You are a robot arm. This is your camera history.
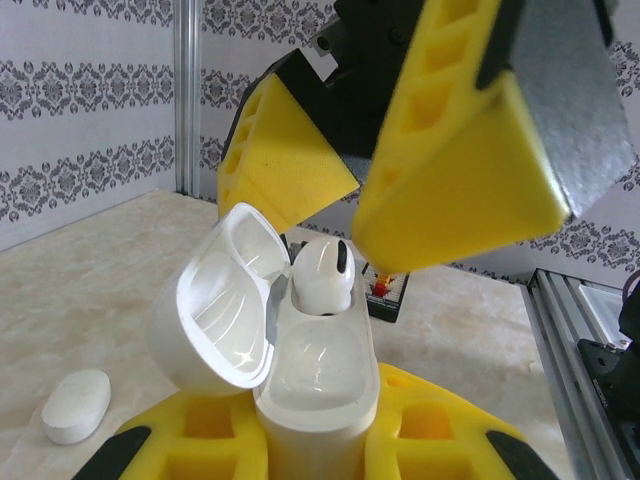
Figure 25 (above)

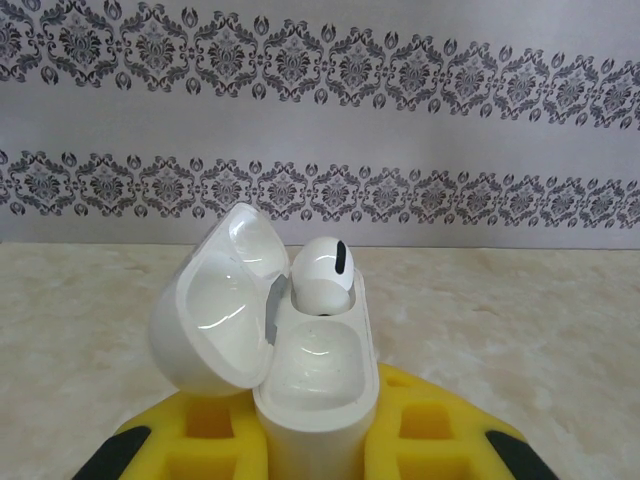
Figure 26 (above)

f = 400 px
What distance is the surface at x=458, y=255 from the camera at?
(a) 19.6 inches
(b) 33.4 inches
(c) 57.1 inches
(a) 19.6 inches
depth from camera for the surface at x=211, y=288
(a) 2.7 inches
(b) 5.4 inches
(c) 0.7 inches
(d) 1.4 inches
(a) 2.7 inches
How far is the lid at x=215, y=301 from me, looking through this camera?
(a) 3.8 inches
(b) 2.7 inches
(b) 2.7 inches
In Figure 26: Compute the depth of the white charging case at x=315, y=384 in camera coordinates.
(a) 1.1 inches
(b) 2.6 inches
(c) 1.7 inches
(b) 2.6 inches
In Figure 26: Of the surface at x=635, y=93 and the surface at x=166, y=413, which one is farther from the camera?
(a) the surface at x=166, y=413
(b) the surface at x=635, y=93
(b) the surface at x=635, y=93
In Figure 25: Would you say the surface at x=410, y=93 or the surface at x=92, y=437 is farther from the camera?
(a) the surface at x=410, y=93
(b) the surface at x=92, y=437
(b) the surface at x=92, y=437
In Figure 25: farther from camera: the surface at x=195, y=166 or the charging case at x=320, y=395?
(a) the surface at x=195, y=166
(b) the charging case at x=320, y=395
(a) the surface at x=195, y=166
